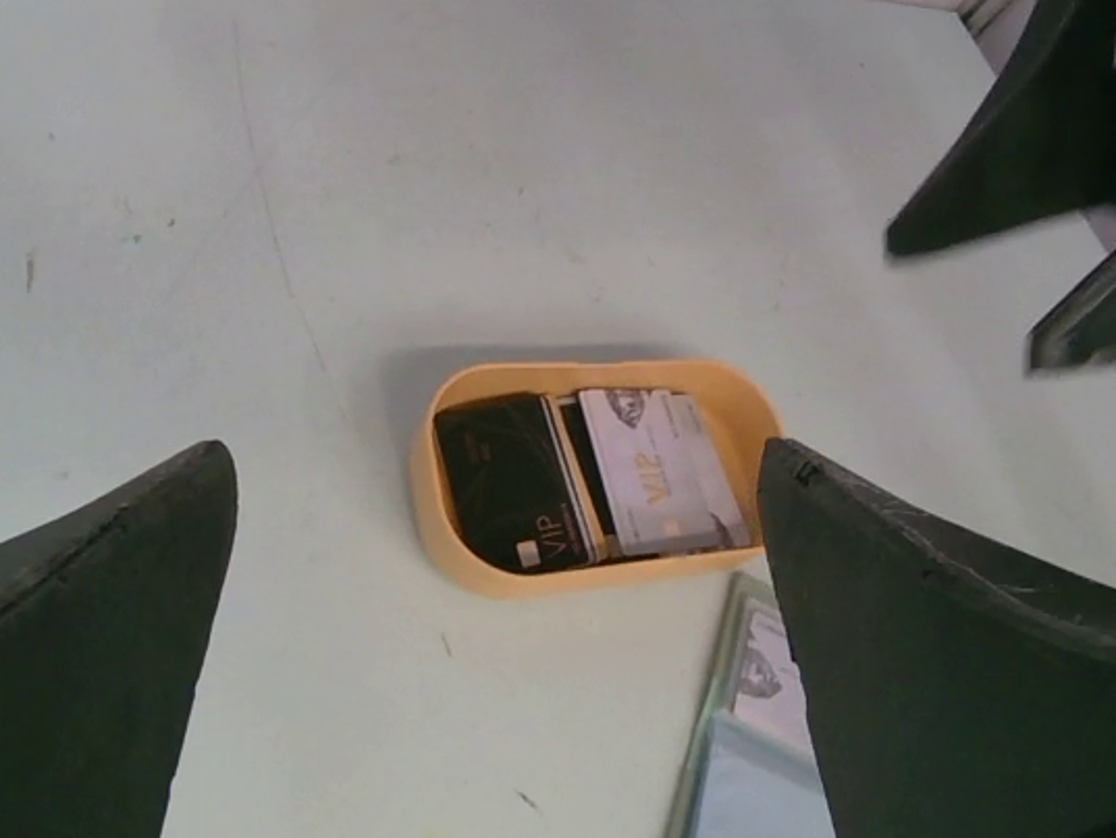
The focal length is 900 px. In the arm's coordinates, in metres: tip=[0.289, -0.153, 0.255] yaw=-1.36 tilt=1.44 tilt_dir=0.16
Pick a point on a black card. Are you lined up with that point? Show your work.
Black card: pixel (518, 479)
Where the gripper would land if lowered straight down: (280, 712)
Error right in the image ≈ 0.094 m
Error up in the image ≈ 0.103 m
Image right, in the arm's axes = (cos(yaw), sin(yaw)) = (cos(-1.36), sin(-1.36)) = (0.209, -0.978)
Image up, in the arm's axes = (-sin(yaw), cos(yaw)) = (0.978, 0.209)
Move = error right × image right + error up × image up = 0.094 × (0.209, -0.978) + 0.103 × (0.978, 0.209) = (0.120, -0.070) m
New position = tip + move = (0.289, -0.153) + (0.120, -0.070) = (0.409, -0.223) m
Distance to move = √(0.120² + (-0.070)²) = 0.139 m
Lined up (within 0.02 m)? 0.139 ≥ 0.02, so no
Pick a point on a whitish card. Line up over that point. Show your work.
Whitish card: pixel (661, 464)
Where the gripper would land if lowered straight down: (280, 712)
Error right in the image ≈ 0.169 m
Error up in the image ≈ 0.121 m
Image right, in the arm's axes = (cos(yaw), sin(yaw)) = (cos(-1.36), sin(-1.36)) = (0.209, -0.978)
Image up, in the arm's axes = (-sin(yaw), cos(yaw)) = (0.978, 0.209)
Move = error right × image right + error up × image up = 0.169 × (0.209, -0.978) + 0.121 × (0.978, 0.209) = (0.154, -0.140) m
New position = tip + move = (0.289, -0.153) + (0.154, -0.140) = (0.443, -0.293) m
Distance to move = √(0.154² + (-0.140)²) = 0.208 m
Lined up already (within 0.02 m)? 0.208 ≥ 0.02, so no
